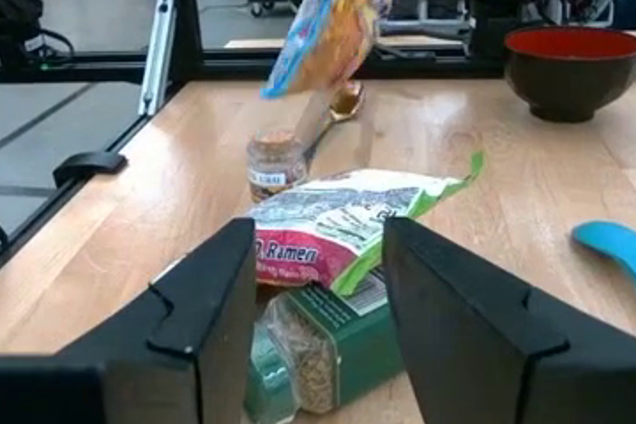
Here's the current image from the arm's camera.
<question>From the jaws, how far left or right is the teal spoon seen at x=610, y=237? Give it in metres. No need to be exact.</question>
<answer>Right: 0.19 meters.</answer>
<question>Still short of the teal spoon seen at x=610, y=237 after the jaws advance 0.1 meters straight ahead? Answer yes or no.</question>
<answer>Yes.</answer>
